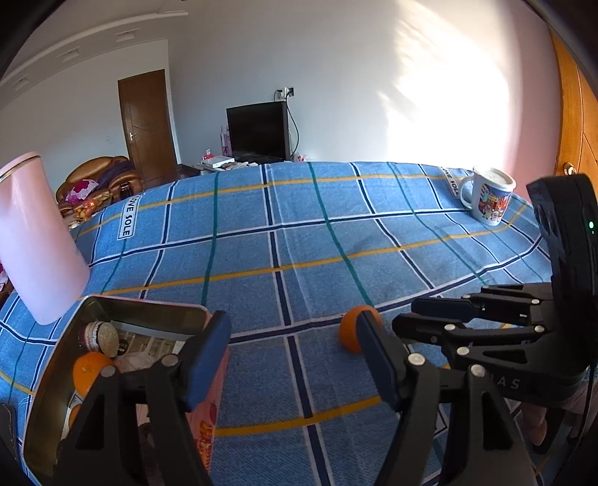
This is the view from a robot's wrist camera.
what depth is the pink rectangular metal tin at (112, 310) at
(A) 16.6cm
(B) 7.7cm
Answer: A
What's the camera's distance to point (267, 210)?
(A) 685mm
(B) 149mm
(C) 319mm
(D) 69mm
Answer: C
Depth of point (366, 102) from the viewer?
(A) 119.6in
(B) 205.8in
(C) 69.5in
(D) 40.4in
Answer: D
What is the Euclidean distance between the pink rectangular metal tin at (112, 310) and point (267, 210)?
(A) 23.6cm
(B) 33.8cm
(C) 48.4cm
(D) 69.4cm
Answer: A
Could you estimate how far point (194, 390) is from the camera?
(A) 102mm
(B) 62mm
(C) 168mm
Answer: B
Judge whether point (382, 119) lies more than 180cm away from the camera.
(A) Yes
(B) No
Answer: B
